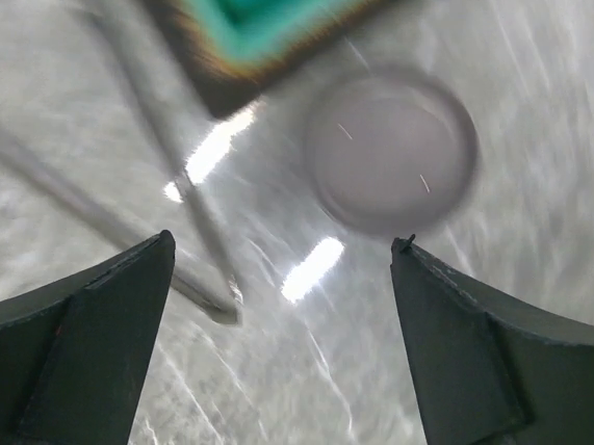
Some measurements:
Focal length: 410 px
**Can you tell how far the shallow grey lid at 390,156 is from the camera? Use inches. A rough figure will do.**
11 in.

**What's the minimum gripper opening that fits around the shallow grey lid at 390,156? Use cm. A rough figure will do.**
12 cm.

